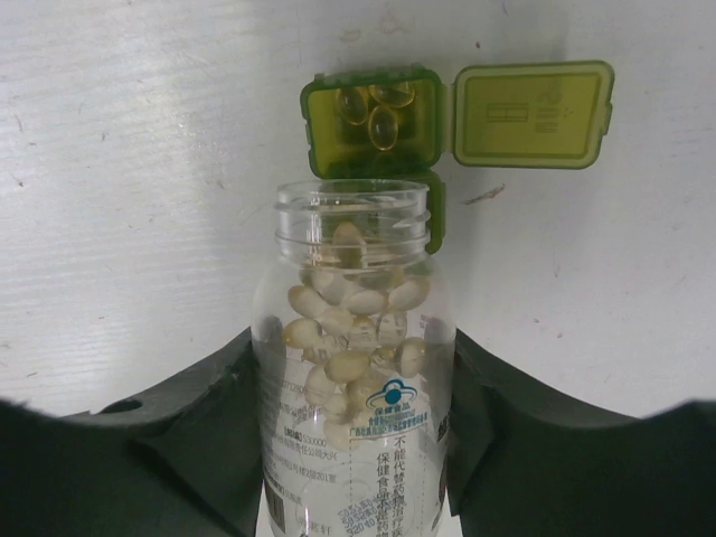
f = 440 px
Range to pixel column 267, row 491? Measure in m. 0.112m.
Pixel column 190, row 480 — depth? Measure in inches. 2.7in.
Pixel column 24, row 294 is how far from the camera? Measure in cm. 17.4cm.
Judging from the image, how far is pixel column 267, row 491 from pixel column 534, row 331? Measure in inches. 5.6in.
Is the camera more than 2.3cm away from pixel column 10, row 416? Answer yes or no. Yes.
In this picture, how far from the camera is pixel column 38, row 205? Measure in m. 0.154m.
